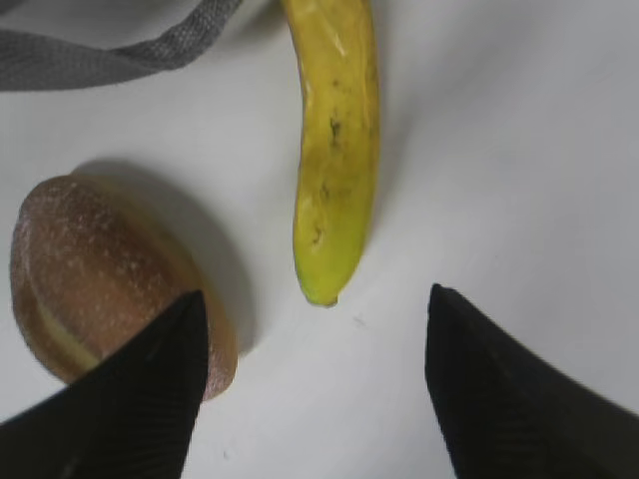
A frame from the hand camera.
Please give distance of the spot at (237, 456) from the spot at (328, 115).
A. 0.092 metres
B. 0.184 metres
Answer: B
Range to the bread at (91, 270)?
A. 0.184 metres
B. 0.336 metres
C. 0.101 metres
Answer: A
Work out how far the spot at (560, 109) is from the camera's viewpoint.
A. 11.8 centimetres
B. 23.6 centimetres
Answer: B
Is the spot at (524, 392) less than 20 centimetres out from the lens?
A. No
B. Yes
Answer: B
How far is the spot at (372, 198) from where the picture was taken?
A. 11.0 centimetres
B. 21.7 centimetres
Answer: B
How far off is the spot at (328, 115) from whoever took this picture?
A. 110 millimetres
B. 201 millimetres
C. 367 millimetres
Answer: B
